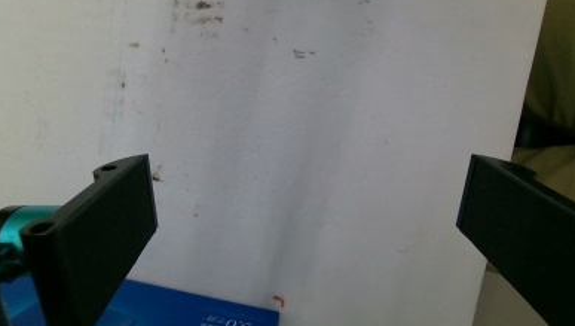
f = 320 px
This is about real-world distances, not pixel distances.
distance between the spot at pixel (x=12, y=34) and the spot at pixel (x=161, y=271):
0.222 meters
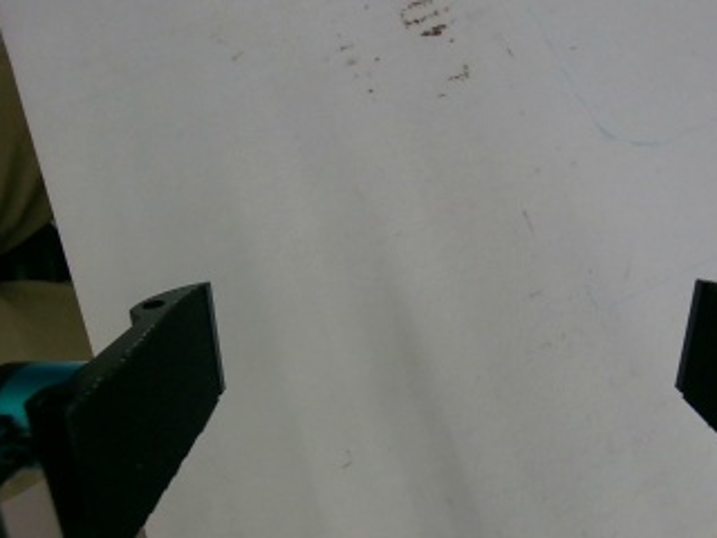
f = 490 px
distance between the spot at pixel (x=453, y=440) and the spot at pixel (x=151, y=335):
0.196 meters
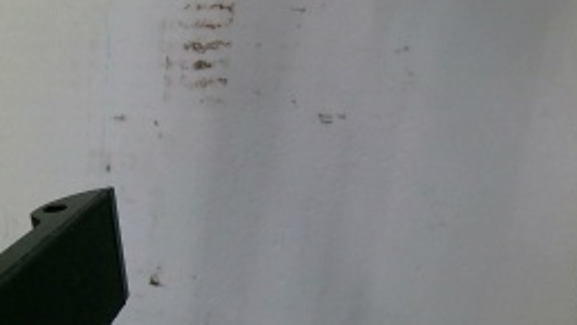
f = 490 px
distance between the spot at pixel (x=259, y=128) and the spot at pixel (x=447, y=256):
0.133 meters
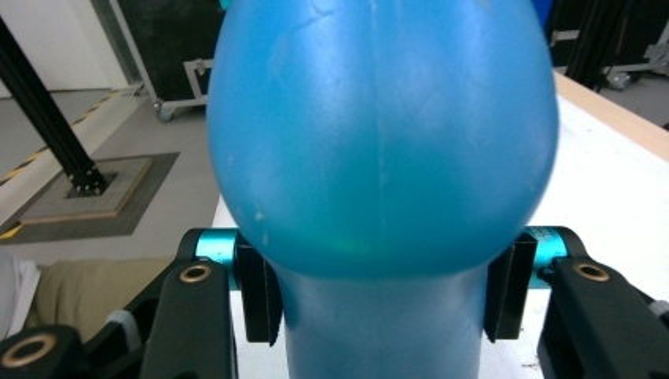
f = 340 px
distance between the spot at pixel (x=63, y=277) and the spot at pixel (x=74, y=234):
1.147 meters
